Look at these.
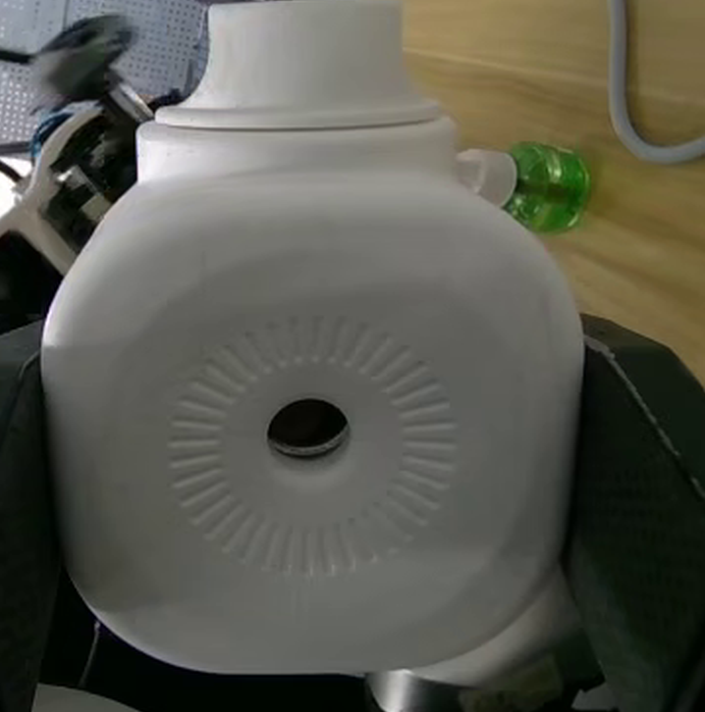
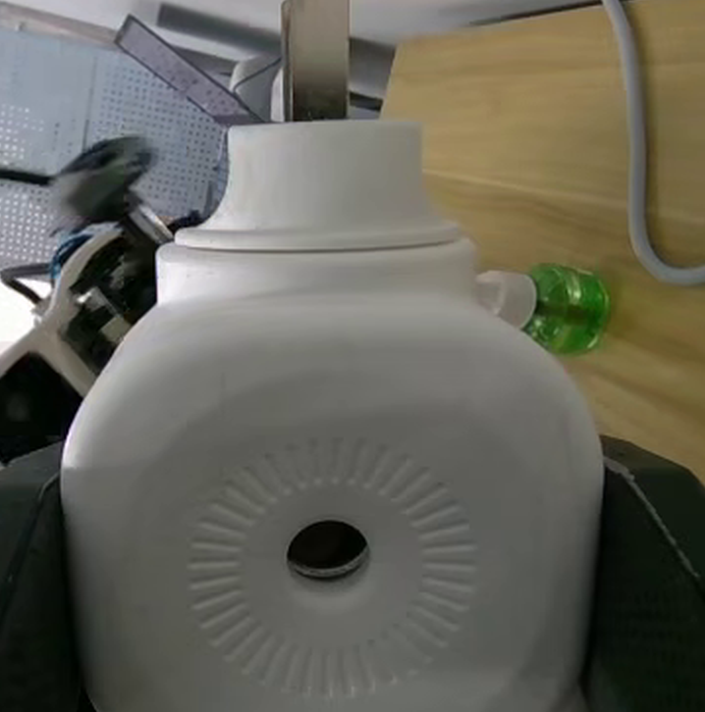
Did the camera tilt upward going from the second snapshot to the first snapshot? no
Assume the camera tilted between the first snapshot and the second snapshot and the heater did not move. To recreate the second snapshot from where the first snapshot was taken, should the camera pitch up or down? up
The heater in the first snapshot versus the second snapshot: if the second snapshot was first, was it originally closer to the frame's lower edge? yes
